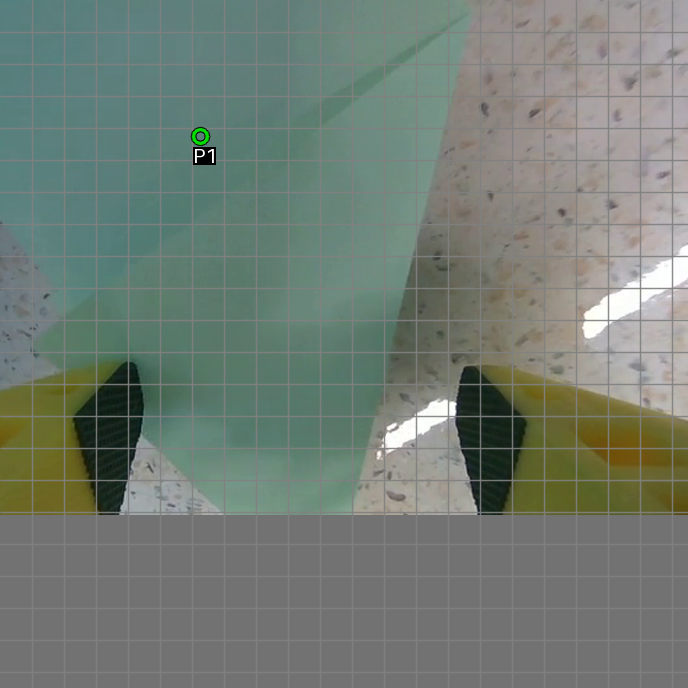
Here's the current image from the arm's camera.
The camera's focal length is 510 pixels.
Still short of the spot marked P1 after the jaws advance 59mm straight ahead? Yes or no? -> no
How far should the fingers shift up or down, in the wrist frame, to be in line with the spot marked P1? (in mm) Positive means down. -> -33
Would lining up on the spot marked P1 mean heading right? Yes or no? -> no
